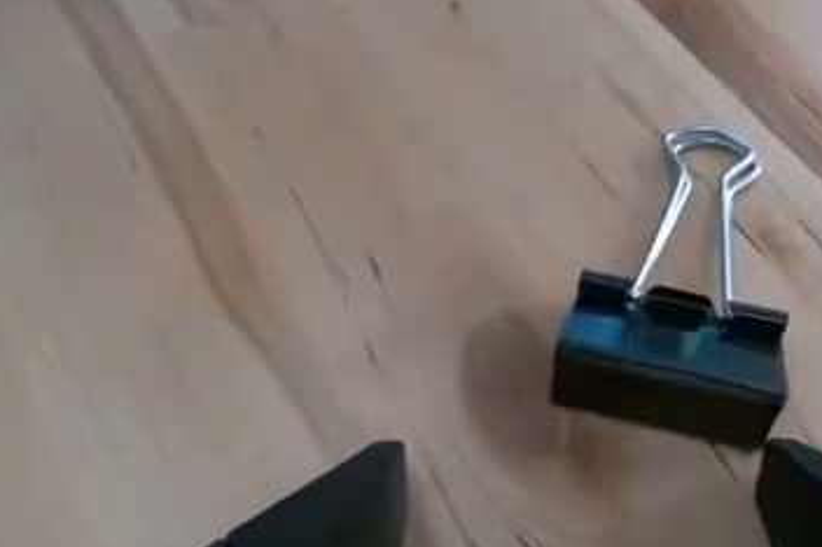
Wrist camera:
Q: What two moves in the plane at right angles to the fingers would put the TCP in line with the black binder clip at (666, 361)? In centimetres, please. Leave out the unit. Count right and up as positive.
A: [1.0, 1.6]
